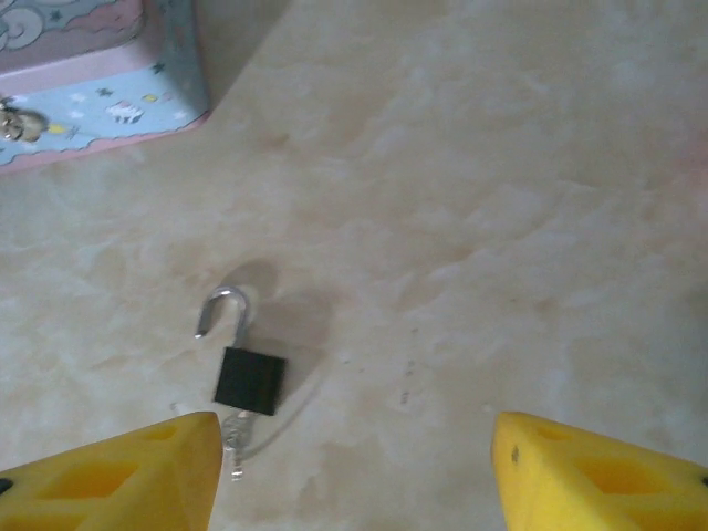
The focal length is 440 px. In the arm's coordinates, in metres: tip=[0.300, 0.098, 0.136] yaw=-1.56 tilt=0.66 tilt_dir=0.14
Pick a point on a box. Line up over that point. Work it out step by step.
Box: pixel (100, 76)
Where the gripper would land: (380, 391)
Offset right in the image ≈ -0.121 m
Offset up in the image ≈ 0.139 m
Image right, in the arm's axes = (cos(yaw), sin(yaw)) = (cos(-1.56), sin(-1.56)) = (0.011, -1.000)
Image up, in the arm's axes = (-sin(yaw), cos(yaw)) = (1.000, 0.011)
Move = offset right × image right + offset up × image up = -0.121 × (0.011, -1.000) + 0.139 × (1.000, 0.011) = (0.138, 0.123) m
Target = tip + move = (0.300, 0.098) + (0.138, 0.123) = (0.438, 0.221) m
Length of the move = √(0.138² + 0.123²) = 0.185 m
Lined up before moving (within 0.02 m)? 0.185 ≥ 0.02, so no
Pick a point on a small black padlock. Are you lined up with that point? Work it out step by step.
Small black padlock: pixel (249, 379)
Where the gripper would land: (380, 391)
Offset right in the image ≈ -0.063 m
Offset up in the image ≈ 0.006 m
Image right, in the arm's axes = (cos(yaw), sin(yaw)) = (cos(-1.56), sin(-1.56)) = (0.011, -1.000)
Image up, in the arm's axes = (-sin(yaw), cos(yaw)) = (1.000, 0.011)
Move = offset right × image right + offset up × image up = -0.063 × (0.011, -1.000) + 0.006 × (1.000, 0.011) = (0.005, 0.063) m
Target = tip + move = (0.300, 0.098) + (0.005, 0.063) = (0.305, 0.161) m
Length of the move = √(0.005² + 0.063²) = 0.063 m
Lined up (within 0.02 m)? 0.063 ≥ 0.02, so no
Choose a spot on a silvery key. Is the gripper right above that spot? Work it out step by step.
Silvery key: pixel (235, 437)
Where the gripper would land: (380, 391)
Offset right in the image ≈ -0.073 m
Offset up in the image ≈ -0.023 m
Image right, in the arm's axes = (cos(yaw), sin(yaw)) = (cos(-1.56), sin(-1.56)) = (0.011, -1.000)
Image up, in the arm's axes = (-sin(yaw), cos(yaw)) = (1.000, 0.011)
Move = offset right × image right + offset up × image up = -0.073 × (0.011, -1.000) + (-0.023) × (1.000, 0.011) = (-0.024, 0.073) m
Target = tip + move = (0.300, 0.098) + (-0.024, 0.073) = (0.276, 0.171) m
Length of the move = √((-0.024)² + 0.073²) = 0.077 m
Lined up (within 0.02 m)? 0.077 ≥ 0.02, so no
